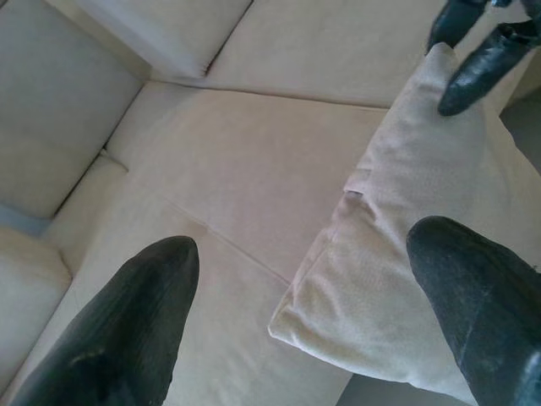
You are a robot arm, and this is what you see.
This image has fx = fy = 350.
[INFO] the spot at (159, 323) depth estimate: 7.2 cm
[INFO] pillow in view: YES
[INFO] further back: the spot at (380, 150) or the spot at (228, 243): the spot at (228, 243)
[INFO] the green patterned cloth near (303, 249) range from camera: no green patterned cloth in this image
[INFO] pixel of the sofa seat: (254, 161)
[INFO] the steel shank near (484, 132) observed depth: not found
